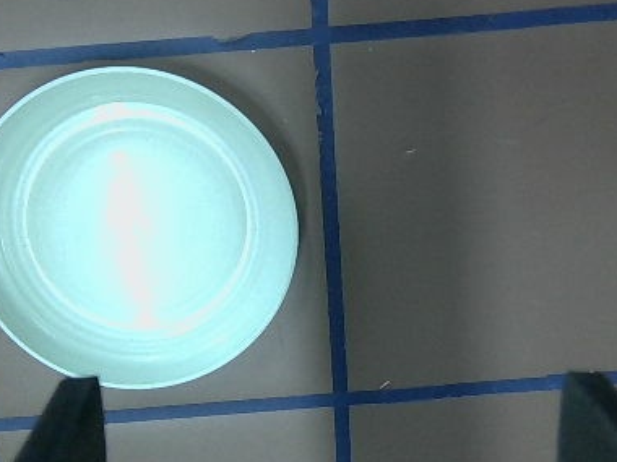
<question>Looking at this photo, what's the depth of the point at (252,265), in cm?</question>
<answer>Its depth is about 46.6 cm.</answer>
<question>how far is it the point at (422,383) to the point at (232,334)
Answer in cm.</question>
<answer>roughly 13.3 cm</answer>
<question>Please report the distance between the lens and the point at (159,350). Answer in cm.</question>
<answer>47.7 cm.</answer>
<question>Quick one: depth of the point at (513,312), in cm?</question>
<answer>Close to 49.8 cm.</answer>
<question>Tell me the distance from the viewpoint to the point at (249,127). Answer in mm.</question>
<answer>It's 430 mm away.</answer>
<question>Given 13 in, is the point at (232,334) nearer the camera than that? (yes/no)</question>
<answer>no</answer>
